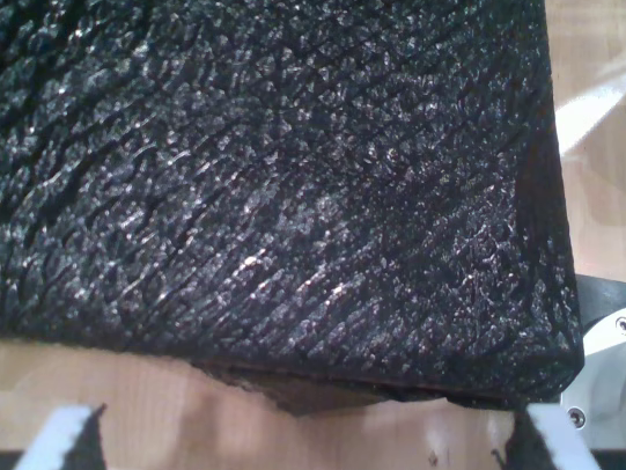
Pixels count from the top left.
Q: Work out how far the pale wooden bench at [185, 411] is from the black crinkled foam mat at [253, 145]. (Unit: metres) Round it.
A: 0.12 m
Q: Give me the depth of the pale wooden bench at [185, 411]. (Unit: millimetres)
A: Roughly 298 mm from the viewpoint.
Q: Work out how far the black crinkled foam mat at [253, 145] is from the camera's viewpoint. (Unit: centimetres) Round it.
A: 24 cm.
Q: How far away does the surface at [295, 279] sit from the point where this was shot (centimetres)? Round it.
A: 23 cm from the camera.
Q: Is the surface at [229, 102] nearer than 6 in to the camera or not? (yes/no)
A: No.
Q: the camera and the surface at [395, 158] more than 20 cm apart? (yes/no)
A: Yes.
